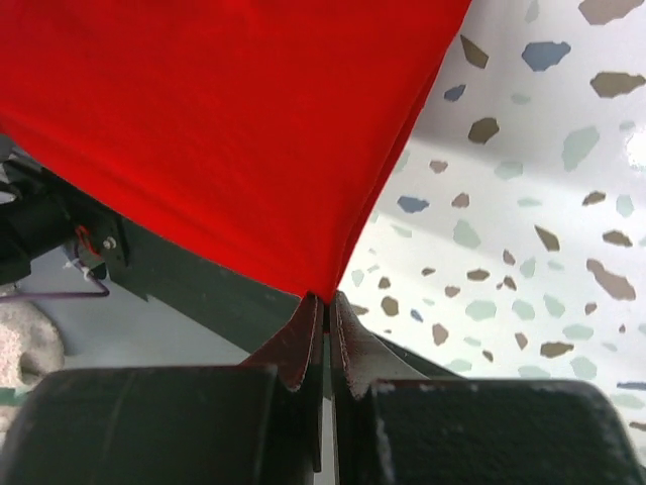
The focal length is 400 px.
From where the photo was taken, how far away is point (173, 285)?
43.2cm

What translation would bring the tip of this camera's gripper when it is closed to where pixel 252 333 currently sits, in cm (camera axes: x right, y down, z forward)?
(-7.8, 6.8, 25.3)

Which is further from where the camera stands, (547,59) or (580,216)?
(580,216)

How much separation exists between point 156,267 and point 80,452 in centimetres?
43.5

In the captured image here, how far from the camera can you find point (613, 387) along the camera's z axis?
243 mm

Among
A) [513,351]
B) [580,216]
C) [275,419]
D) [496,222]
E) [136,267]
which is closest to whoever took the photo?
[275,419]

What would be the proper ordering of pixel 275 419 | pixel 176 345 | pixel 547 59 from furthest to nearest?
pixel 176 345, pixel 547 59, pixel 275 419

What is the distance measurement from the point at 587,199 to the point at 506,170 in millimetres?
42

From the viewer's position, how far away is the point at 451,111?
207 mm

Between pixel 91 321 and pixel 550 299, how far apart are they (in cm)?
64.3

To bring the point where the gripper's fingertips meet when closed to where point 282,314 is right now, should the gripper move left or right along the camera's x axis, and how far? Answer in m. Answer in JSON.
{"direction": "left", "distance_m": 0.043}

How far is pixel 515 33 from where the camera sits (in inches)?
6.97

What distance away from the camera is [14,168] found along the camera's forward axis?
1.535ft

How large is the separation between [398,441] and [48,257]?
0.690 meters

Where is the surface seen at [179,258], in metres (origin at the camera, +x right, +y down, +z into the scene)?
(-0.153, 0.009, 0.399)

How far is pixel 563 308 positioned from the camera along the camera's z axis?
23.3 centimetres

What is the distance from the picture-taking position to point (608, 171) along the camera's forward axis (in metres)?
0.186

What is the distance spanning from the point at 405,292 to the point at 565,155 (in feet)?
0.447

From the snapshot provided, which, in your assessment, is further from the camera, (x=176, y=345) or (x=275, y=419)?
(x=176, y=345)

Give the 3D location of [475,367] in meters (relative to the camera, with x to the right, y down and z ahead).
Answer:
(0.106, 0.086, 0.289)

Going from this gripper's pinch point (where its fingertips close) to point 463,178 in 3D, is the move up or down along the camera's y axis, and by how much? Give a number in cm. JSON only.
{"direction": "up", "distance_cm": 5.7}

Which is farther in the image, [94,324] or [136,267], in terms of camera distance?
[94,324]

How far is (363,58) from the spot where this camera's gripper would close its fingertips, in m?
0.109

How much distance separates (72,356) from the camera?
0.749 m

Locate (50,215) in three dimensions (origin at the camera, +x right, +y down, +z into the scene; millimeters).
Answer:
(-308, -36, 432)

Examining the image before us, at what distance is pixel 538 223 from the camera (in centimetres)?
21.5

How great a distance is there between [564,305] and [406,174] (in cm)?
12.1
